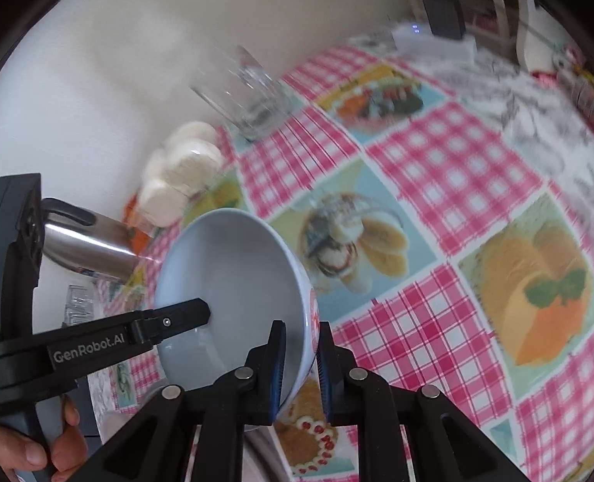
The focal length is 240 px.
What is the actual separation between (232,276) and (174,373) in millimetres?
76

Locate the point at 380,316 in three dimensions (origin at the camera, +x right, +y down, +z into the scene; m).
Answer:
(0.059, 0.052, 0.154)

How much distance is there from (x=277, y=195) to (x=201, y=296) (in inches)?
5.21

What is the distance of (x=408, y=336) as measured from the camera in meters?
0.139

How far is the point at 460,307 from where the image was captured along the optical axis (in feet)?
0.415

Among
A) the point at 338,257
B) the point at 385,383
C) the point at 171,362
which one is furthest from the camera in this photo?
the point at 338,257

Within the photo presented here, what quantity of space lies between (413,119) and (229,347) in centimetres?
25.0

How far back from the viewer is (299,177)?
0.233 metres

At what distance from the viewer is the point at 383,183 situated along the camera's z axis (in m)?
0.185

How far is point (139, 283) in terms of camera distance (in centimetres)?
36.4

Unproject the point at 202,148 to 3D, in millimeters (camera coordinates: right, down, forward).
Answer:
(-120, -122, 273)

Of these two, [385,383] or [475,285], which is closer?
[385,383]

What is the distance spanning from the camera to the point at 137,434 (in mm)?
38

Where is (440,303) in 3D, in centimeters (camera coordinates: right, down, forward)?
(9.7, 4.0, 13.5)

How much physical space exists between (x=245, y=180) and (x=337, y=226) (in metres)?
0.141

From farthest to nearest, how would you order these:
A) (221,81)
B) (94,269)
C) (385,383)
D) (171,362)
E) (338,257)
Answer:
1. (94,269)
2. (221,81)
3. (338,257)
4. (171,362)
5. (385,383)

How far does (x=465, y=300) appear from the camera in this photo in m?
0.126

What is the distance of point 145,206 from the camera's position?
0.941 ft

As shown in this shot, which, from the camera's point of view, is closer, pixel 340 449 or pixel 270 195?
pixel 340 449

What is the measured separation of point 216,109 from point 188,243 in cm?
22.1

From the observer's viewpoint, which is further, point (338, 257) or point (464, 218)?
point (338, 257)

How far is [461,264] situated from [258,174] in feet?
0.740

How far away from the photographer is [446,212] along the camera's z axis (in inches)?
5.95
